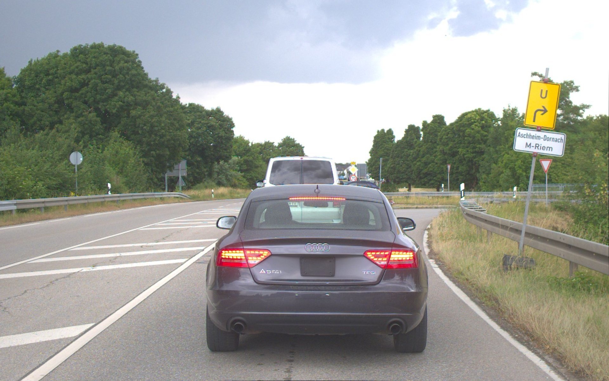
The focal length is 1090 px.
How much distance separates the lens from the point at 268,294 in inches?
320

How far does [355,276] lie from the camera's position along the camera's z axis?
803cm

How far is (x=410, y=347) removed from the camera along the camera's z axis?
8.43 meters

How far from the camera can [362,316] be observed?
25.9 feet

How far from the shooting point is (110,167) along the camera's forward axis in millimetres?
61897

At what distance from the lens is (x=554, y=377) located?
8.17 meters

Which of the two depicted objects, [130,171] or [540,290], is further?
[130,171]

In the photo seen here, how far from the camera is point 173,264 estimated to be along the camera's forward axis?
18.2 meters

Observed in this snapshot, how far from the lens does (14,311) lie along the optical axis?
38.8ft

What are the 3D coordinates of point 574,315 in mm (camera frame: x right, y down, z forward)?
(2531, 1188, 10120)

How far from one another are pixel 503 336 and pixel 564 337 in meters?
1.13

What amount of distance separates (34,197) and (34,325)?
32.9 metres

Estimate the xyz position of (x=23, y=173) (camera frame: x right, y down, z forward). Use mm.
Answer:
(-10556, -501, 41152)

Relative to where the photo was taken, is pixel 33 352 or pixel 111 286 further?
pixel 111 286

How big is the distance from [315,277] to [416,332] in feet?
2.86

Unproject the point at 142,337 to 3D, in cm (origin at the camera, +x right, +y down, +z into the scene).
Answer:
(-148, 139, 1006)

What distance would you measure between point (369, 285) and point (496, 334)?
2.81 metres

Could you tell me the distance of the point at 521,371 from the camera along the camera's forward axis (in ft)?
27.5

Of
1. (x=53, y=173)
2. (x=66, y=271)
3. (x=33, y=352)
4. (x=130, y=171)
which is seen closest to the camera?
(x=33, y=352)

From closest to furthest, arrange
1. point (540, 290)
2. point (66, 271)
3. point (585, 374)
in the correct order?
point (585, 374) < point (540, 290) < point (66, 271)

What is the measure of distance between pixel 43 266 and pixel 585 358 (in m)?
11.3

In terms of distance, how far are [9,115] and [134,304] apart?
68.7 meters
